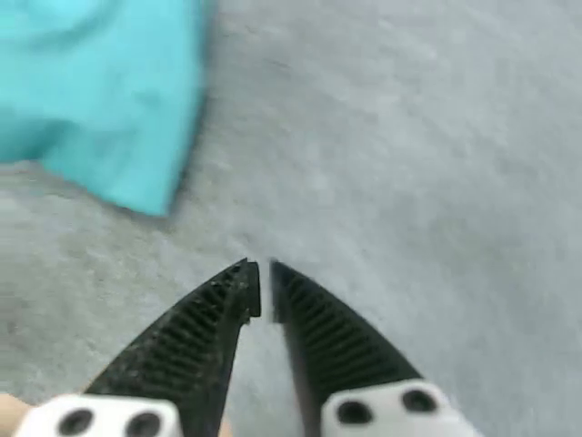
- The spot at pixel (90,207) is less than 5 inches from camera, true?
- No
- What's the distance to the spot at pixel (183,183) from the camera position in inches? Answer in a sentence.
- From the lens, the spot at pixel (183,183) is about 9.6 inches away.
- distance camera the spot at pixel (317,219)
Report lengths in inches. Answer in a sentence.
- From where the picture was taken, the spot at pixel (317,219) is about 10.1 inches away.
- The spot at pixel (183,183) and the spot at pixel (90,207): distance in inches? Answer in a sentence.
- The distance from the spot at pixel (183,183) to the spot at pixel (90,207) is 2.1 inches.
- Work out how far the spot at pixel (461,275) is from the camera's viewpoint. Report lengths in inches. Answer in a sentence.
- Measured from the camera, the spot at pixel (461,275) is 10.8 inches away.
